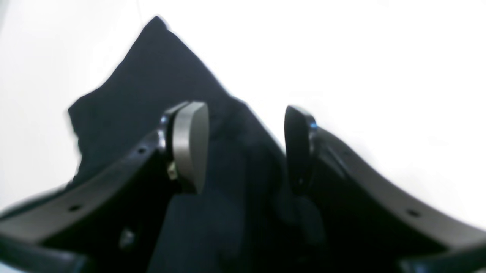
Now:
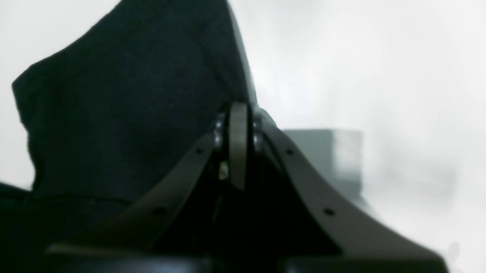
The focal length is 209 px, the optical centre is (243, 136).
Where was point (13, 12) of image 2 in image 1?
[67, 81]
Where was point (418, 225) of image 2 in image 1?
[321, 118]
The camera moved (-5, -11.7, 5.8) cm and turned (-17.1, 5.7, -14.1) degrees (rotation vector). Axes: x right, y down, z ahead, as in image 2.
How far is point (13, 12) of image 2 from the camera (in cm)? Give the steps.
In image 1: (67, 81)
Lens distortion: too large to triangulate
Depth ≈ 16.8 cm
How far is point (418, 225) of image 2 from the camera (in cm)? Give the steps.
In image 1: (321, 118)
Lens distortion: small
Without the rotation = (321, 118) rotated by (17.1, -5.7, 14.1) degrees = (312, 72)
Disparity in y = 72 - 225 = -153 px
Pixels from centre = 72 - 136 = -64 px
Depth = (focal length * move down - pixels from centre * move ahead) / disparity = (209 * (-11.7) - (-64) * 5.8) / (-153) = (-2445.3 - (-371.2)) / (-153) = -2074.1 / (-153) = 13.6 cm
